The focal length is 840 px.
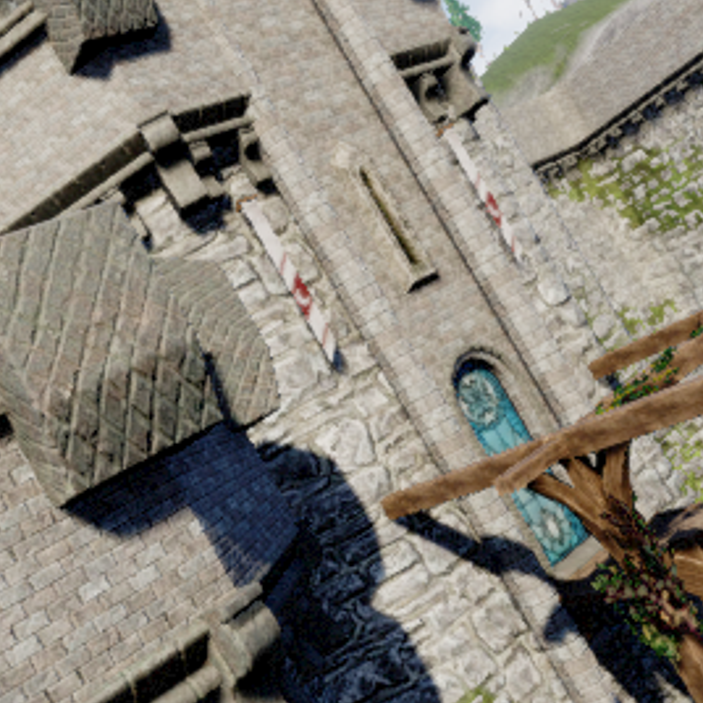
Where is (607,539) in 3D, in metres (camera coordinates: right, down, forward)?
(2.89, 2.25, 10.23)

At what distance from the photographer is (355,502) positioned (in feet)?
42.0

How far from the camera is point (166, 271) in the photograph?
9089 millimetres

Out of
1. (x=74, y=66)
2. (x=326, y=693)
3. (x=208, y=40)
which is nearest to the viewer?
(x=326, y=693)

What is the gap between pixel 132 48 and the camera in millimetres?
12951

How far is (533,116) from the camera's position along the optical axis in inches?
1536

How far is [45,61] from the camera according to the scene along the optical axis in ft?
41.8

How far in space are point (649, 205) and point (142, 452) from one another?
36835mm

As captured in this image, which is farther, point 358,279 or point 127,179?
point 358,279

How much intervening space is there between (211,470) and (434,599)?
6.60 meters

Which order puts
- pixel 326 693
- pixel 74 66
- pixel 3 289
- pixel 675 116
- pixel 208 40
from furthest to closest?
pixel 675 116, pixel 208 40, pixel 74 66, pixel 326 693, pixel 3 289

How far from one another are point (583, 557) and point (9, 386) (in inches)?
457

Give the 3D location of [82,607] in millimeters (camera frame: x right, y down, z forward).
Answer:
(-1892, 1801, 5505)

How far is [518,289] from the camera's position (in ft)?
51.1

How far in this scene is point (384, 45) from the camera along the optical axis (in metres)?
16.2

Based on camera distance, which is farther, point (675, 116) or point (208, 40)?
point (675, 116)

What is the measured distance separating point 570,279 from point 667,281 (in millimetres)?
18323

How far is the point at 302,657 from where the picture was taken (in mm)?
8123

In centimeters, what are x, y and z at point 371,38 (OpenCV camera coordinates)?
(17, -536, 1590)

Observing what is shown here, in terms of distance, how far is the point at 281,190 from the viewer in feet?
45.7

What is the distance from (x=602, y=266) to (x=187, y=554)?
3484 cm

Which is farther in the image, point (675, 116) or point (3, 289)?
point (675, 116)

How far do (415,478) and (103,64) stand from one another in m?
7.88
